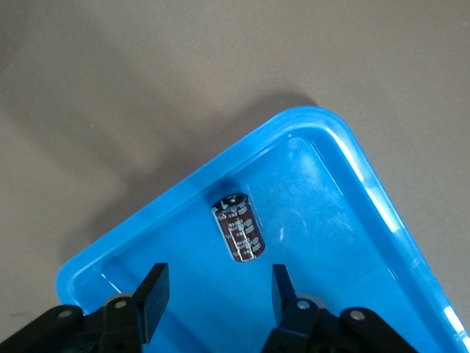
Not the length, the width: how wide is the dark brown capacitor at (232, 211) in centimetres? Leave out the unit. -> 2.7
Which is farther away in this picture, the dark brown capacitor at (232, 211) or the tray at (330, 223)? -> tray
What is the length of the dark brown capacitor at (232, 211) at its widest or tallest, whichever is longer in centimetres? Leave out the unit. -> 5.1
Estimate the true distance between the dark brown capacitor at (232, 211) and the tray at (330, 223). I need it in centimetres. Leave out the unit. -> 9.1
